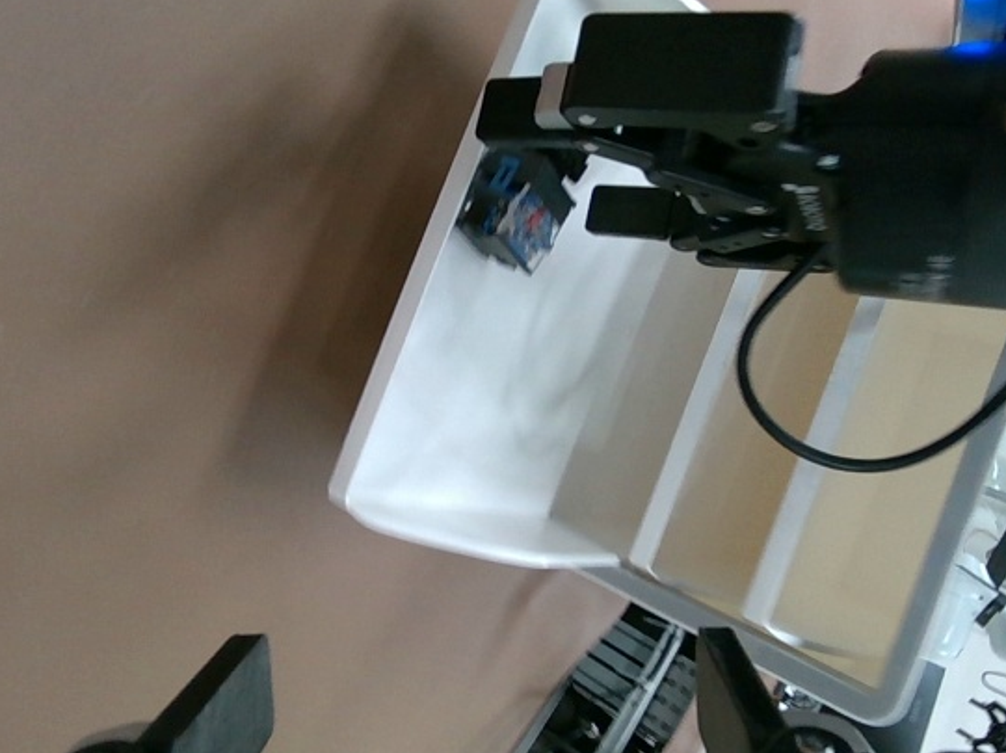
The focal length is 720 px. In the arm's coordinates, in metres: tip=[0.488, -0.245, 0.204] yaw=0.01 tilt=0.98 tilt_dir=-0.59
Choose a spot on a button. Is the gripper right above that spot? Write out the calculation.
Button: pixel (519, 222)
Going straight down, the gripper lands at: (80, 356)
Error right in the image: about 0.149 m
Error up in the image: about 0.030 m
Image right, in the arm's axes = (cos(yaw), sin(yaw)) = (cos(0.01), sin(0.01)) = (1.000, 0.010)
Image up, in the arm's axes = (-sin(yaw), cos(yaw)) = (-0.010, 1.000)
Move = error right * image right + error up * image up = 0.149 * (1.000, 0.010) + 0.030 * (-0.010, 1.000) = (0.149, 0.031) m
Goal = tip + move = (0.488, -0.245) + (0.149, 0.031) = (0.637, -0.214) m
Distance to move = sqrt(0.149^2 + 0.031^2) = 0.152 m
Lined up (within 0.02 m)? 0.152 >= 0.02, so no
